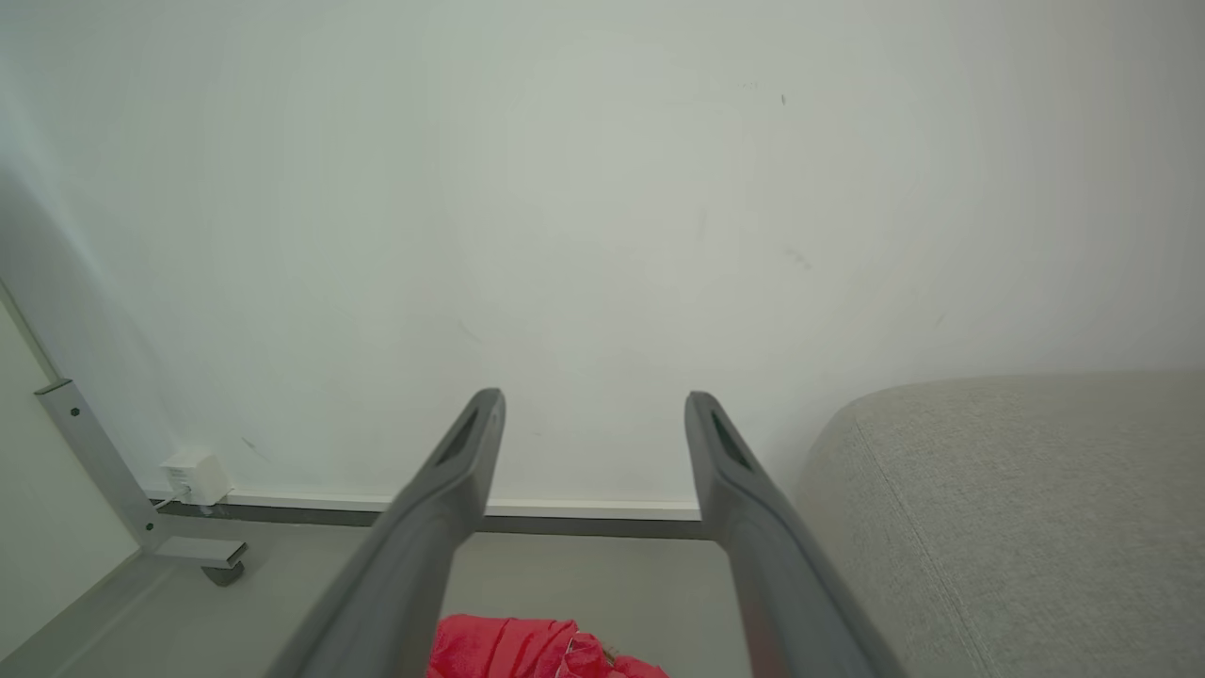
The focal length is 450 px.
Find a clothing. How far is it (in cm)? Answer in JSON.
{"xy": [487, 648], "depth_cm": 45.5}
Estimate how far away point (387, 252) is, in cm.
59.9
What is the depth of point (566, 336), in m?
0.612
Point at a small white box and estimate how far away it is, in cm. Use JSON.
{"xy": [194, 469], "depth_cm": 80.9}
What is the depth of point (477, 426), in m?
0.093
